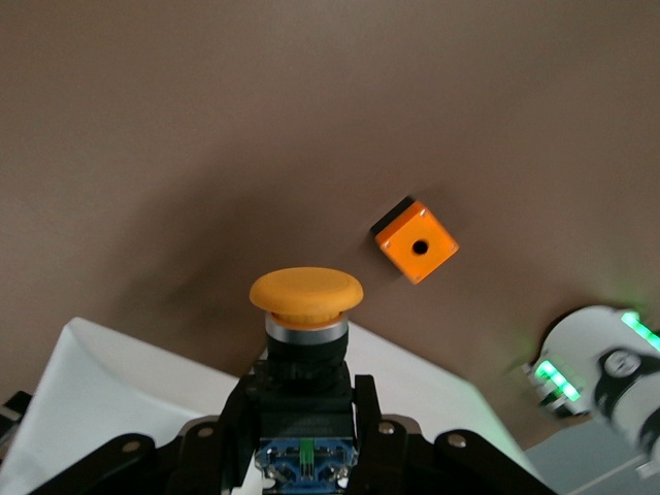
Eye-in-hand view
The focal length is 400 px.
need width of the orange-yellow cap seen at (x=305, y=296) About 0.038 meters.
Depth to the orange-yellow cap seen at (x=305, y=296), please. Depth: 0.126 meters.
